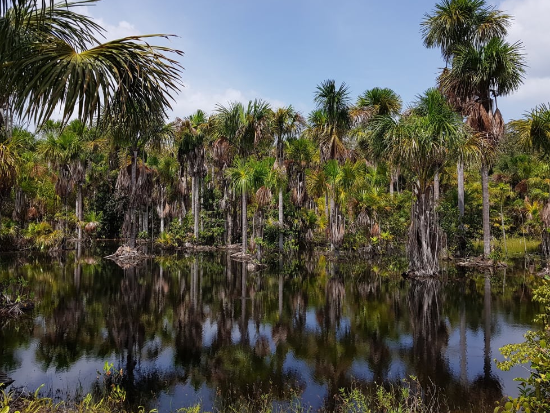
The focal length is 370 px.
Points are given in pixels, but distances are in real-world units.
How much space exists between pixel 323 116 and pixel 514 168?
56.1 ft

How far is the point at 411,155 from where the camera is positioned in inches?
637

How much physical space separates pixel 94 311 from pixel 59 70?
942 centimetres

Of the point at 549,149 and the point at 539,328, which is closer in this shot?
the point at 539,328

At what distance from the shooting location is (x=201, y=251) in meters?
31.2

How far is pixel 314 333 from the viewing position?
9713 millimetres

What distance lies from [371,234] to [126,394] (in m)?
21.5

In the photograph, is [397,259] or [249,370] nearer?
[249,370]

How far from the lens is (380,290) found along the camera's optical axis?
15.2 meters

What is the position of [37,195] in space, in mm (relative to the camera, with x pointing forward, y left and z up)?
(26928, 17417, 829)

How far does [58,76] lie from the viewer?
13.9 feet

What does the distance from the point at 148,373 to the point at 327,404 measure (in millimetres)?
3444

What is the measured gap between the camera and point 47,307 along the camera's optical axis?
11756 mm

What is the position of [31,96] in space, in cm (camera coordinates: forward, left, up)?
(440, 294, 133)

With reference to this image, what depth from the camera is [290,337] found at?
9472 mm

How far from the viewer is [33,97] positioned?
436 cm

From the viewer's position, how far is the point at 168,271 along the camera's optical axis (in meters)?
20.1

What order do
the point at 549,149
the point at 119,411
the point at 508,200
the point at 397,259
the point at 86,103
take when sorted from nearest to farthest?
1. the point at 86,103
2. the point at 119,411
3. the point at 549,149
4. the point at 397,259
5. the point at 508,200

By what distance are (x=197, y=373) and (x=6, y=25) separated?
20.6ft

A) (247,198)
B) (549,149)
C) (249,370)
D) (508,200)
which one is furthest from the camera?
(247,198)

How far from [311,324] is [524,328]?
219 inches

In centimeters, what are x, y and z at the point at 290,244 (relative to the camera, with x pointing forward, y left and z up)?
(2841, -116, -289)

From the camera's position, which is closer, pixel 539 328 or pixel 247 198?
pixel 539 328
